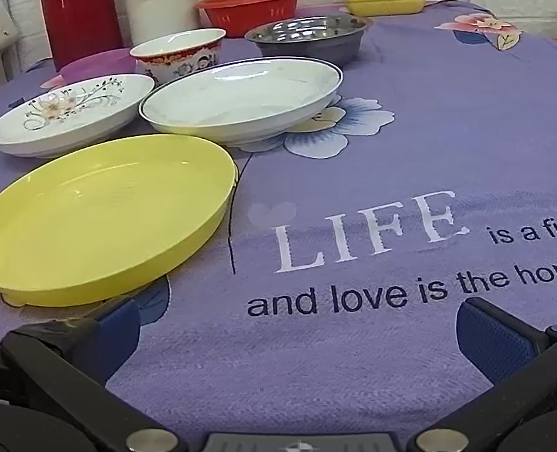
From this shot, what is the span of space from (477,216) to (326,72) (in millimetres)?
235

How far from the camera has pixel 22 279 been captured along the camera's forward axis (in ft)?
0.869

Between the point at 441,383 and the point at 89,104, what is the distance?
1.580ft

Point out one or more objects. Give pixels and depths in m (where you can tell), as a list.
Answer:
- steel bowl [309,34]
- red-patterned white bowl [179,54]: 0.499 m
- floral white plate [70,113]: 0.511 m
- yellow plate [103,220]: 0.312 m
- purple bowl [96,68]
- plain white plate [245,100]: 0.454 m

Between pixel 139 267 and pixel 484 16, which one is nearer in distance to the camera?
pixel 139 267

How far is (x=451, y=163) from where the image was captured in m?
0.310

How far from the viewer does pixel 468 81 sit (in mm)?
440

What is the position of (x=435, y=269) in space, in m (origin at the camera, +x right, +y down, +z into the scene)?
(0.074, 0.021, 0.227)

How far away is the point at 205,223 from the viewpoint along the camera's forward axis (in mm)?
256

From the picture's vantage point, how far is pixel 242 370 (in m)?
0.194

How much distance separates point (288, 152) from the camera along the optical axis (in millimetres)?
362

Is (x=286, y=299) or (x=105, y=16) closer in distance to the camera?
(x=286, y=299)

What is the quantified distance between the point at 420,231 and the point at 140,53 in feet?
1.440

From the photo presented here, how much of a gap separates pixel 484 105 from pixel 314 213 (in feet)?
0.672

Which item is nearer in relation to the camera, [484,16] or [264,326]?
[264,326]

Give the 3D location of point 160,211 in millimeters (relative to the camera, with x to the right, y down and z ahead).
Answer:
(-75, -9, 309)

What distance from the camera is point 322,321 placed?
21.1cm

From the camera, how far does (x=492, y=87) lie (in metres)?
0.416
